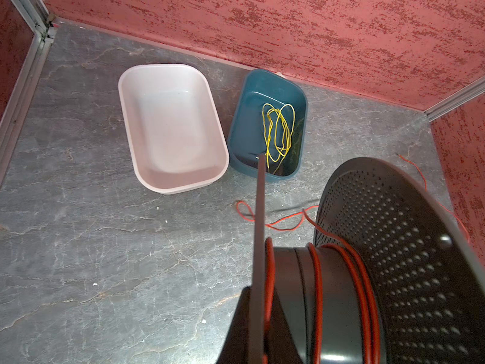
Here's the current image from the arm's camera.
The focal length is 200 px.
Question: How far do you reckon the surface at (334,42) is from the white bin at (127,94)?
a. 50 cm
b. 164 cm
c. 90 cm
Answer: a

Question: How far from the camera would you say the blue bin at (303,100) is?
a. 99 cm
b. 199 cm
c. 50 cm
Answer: c

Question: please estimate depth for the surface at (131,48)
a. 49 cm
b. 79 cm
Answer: a

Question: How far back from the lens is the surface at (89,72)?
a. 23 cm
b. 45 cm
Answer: b

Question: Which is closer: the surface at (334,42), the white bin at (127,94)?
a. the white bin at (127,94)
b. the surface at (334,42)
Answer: a

